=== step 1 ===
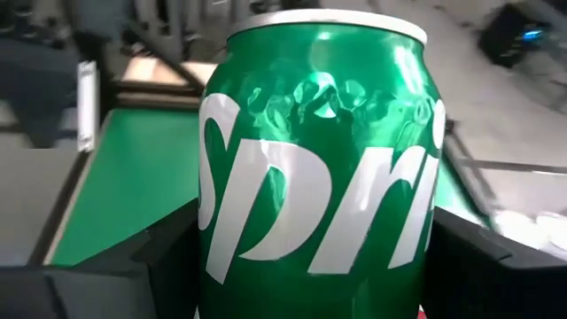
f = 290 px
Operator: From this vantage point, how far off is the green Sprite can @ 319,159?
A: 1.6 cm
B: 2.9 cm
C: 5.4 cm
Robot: C
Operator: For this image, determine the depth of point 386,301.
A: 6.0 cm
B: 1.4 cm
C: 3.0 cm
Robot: A
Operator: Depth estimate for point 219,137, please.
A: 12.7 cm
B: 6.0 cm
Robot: B
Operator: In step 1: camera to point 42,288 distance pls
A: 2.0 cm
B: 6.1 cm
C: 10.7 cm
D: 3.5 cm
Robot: D
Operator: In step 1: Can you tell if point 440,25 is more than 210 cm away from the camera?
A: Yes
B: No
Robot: A
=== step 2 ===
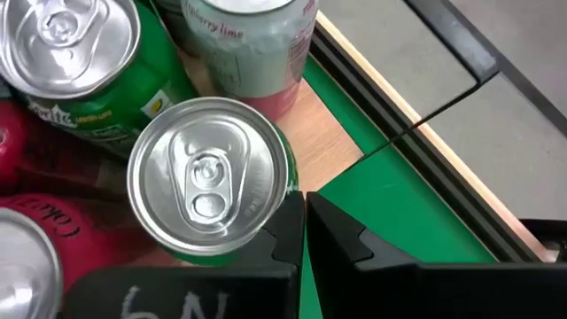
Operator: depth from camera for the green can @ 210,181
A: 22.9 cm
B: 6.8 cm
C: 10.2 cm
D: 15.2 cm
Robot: C
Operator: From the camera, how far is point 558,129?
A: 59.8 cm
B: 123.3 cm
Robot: B
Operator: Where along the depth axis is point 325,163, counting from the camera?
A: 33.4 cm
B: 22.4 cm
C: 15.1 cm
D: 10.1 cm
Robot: B
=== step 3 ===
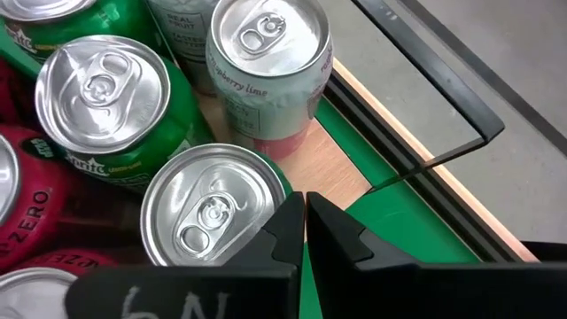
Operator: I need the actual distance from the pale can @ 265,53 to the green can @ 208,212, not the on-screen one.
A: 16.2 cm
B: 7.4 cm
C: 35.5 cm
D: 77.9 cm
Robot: B
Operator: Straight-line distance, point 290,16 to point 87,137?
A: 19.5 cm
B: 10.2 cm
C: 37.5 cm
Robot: B
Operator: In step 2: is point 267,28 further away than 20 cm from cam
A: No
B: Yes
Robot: A
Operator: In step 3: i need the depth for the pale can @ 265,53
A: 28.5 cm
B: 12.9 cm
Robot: B
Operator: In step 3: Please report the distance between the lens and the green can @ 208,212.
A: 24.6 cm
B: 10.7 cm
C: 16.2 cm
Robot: B
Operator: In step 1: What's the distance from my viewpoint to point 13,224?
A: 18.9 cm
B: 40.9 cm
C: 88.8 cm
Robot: B
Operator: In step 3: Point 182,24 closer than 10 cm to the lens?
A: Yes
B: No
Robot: B
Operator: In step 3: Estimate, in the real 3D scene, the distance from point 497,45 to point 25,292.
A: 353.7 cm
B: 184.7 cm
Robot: B
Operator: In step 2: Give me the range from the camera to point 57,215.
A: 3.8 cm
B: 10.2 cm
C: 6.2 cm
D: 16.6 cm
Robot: B
